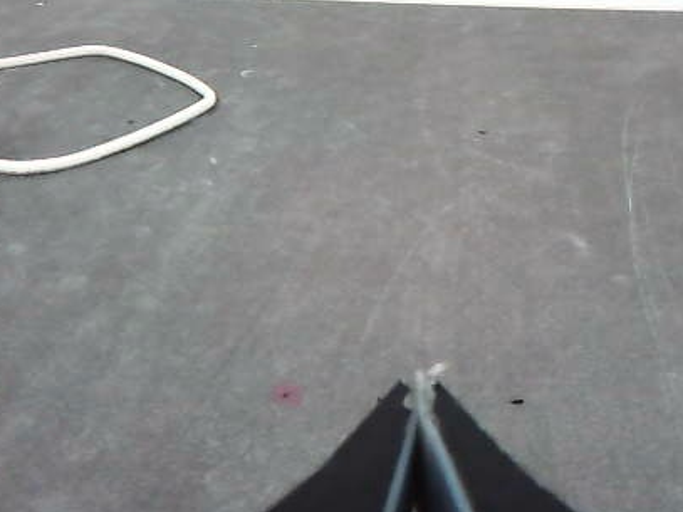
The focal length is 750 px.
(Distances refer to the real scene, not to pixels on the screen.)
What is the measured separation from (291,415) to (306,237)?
0.389 ft

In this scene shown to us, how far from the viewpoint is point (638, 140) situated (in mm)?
465

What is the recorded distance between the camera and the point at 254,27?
2.107 ft

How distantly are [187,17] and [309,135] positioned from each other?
0.822 feet

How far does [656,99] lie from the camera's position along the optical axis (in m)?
0.518

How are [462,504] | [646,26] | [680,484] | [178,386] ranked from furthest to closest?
[646,26]
[178,386]
[680,484]
[462,504]

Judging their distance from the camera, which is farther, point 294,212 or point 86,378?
point 294,212

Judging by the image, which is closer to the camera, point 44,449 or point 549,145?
point 44,449

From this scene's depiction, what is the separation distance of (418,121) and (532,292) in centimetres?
18.8

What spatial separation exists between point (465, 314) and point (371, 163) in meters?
0.146

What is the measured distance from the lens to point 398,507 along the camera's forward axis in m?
0.098

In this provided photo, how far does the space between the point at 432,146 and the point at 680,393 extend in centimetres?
22.7

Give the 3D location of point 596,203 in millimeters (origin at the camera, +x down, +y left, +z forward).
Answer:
(-29, -140, 403)

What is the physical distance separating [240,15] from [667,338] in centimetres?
48.6

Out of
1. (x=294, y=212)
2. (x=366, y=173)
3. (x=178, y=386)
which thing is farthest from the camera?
(x=366, y=173)

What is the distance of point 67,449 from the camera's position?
0.274 meters

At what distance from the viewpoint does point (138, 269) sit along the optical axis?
360 mm

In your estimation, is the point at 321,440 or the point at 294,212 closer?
the point at 321,440

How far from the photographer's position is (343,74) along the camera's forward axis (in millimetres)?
557

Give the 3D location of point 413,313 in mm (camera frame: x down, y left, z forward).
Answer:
(25, -32, 330)

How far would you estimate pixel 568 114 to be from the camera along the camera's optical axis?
1.631ft

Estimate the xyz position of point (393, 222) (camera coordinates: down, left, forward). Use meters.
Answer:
(-0.017, -0.027, 0.390)

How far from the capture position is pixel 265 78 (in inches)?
21.68
